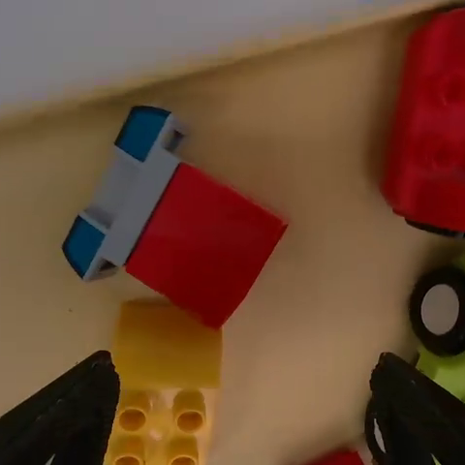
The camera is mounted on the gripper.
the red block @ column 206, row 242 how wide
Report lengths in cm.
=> 3.2
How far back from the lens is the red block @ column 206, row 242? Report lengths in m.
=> 0.097
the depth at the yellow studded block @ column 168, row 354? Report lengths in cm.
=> 11.3
